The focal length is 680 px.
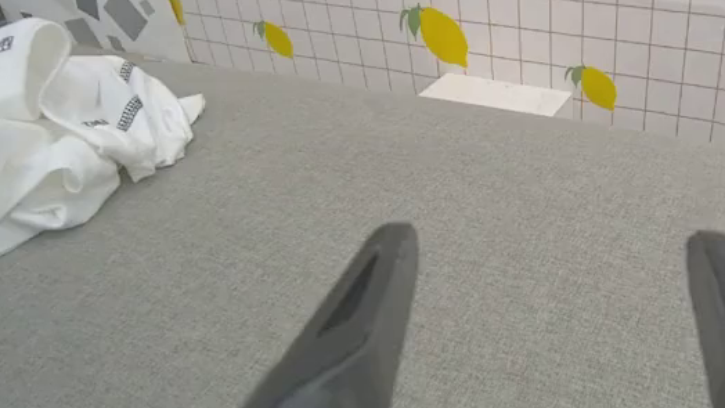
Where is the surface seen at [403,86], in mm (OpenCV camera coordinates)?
(70, -194, 1139)

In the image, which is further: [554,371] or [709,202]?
[709,202]

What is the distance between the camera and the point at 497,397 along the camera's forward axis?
0.260 m

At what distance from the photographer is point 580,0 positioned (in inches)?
34.71

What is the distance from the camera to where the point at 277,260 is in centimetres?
35.7

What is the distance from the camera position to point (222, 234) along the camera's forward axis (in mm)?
385

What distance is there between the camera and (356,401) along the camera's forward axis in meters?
0.088

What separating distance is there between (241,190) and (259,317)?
0.114 m

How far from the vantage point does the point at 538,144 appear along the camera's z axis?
42.7 cm

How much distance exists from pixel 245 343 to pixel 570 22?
2.463 feet

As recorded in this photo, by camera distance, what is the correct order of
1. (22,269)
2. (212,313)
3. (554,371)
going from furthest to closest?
1. (22,269)
2. (212,313)
3. (554,371)

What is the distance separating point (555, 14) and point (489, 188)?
0.623 meters

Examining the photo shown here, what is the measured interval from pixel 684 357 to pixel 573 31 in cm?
74.1

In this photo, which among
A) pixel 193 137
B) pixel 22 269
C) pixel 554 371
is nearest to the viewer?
pixel 554 371

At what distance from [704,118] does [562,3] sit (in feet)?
0.833

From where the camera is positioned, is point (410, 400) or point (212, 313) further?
point (212, 313)

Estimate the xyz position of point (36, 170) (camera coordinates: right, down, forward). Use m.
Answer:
(-0.163, -0.018, 0.397)

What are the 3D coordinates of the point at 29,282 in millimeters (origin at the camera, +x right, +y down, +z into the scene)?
(-159, 38, 380)

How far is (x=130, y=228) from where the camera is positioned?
1.323 feet

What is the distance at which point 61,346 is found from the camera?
13.26 inches

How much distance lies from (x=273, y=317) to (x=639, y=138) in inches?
9.77

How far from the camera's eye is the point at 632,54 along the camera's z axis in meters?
0.877

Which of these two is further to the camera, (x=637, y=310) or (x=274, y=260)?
(x=274, y=260)
